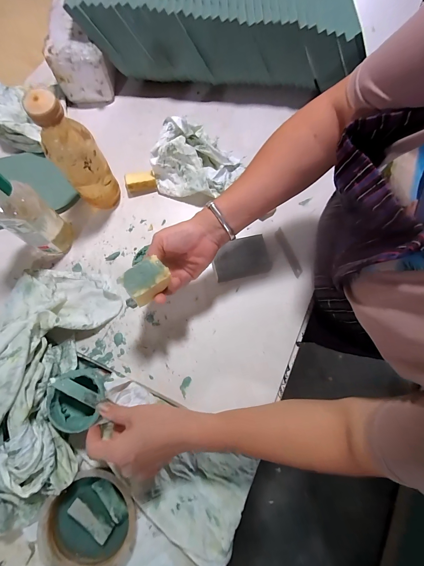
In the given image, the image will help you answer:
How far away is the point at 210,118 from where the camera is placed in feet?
1.913

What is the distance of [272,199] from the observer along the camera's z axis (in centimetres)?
33.8

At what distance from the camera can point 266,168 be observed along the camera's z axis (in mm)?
332

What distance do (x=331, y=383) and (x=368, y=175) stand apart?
4.093 feet

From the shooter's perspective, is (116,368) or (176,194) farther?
(176,194)

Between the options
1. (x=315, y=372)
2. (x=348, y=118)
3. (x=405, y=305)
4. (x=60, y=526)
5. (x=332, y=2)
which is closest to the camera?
(x=405, y=305)

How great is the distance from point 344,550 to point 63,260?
143.8 centimetres

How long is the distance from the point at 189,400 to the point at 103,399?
0.416 ft

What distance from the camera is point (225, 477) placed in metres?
0.403

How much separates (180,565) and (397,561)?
3.860ft

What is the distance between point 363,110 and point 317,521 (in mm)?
1477

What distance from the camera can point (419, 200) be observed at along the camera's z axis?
0.725 ft

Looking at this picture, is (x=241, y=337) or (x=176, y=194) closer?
(x=241, y=337)

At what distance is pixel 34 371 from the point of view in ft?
1.203

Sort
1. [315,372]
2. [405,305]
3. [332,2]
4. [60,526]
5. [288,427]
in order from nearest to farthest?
[405,305] → [288,427] → [60,526] → [332,2] → [315,372]

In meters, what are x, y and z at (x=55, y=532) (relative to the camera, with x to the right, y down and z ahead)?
(-0.221, 0.354, 0.366)

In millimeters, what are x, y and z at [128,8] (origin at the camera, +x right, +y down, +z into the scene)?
(-142, -470, 440)

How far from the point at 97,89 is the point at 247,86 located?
32.3 cm

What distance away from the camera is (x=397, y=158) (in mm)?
245

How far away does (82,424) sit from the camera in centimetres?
36.7

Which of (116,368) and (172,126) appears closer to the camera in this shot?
(116,368)

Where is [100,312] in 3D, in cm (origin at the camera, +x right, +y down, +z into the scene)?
(-18.9, 4.9, 43.5)

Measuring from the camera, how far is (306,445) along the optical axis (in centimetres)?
31.5
